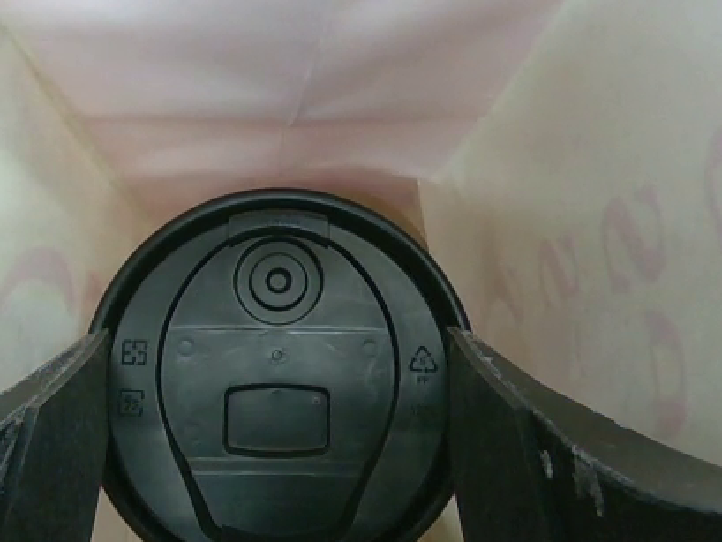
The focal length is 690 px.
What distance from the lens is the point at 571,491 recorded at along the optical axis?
8.7 cm

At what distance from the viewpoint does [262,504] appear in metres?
0.137

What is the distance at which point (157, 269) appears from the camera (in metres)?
0.140

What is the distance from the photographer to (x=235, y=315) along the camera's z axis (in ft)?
0.463

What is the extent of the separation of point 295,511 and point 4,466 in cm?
6.5

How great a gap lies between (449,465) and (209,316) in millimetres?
57

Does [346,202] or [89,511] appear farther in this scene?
[346,202]

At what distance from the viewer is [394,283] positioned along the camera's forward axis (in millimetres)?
145

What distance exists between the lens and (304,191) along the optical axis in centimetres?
14.8

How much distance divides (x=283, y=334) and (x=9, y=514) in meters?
0.066

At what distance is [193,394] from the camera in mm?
138

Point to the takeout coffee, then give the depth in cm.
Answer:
(276, 412), 14.0 cm

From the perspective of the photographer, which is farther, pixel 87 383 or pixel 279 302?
pixel 279 302

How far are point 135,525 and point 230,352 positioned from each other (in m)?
0.039

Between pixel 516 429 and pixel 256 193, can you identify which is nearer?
pixel 516 429

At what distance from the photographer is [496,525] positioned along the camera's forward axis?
0.384 ft

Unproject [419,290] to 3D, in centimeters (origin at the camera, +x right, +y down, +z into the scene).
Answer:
(1.2, 0.4, 14.6)

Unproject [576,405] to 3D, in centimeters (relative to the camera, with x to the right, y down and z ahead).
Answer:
(3.2, 2.0, 10.7)
